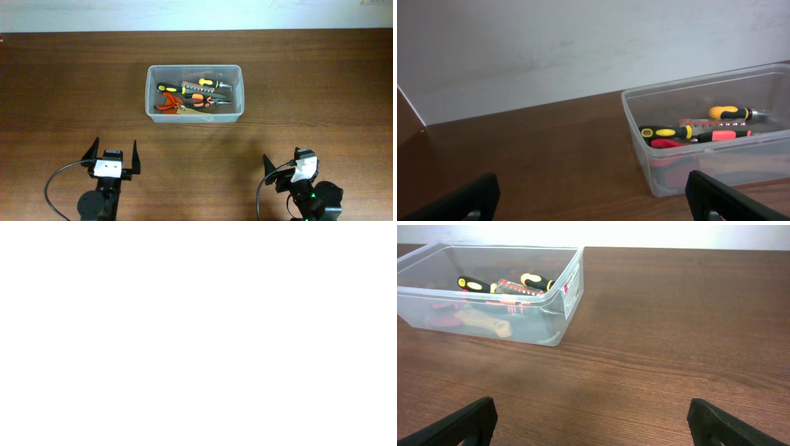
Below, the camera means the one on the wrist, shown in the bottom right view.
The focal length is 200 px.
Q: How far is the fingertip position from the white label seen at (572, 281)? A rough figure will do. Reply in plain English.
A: The fingertips are 25 centimeters from the white label seen at (572, 281).
